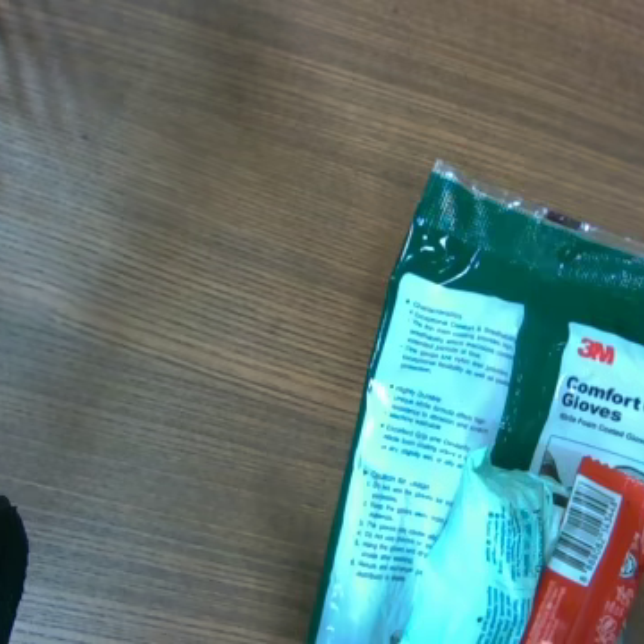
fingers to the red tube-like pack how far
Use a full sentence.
From the fingertips, the distance to the red tube-like pack comes to 12.9 cm.

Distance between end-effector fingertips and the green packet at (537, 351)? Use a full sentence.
From the fingertips, the distance to the green packet comes to 15.4 cm.

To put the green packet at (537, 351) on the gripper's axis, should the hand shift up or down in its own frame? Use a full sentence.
For pointing at the green packet at (537, 351), the required vertical shift in the tool frame is down.

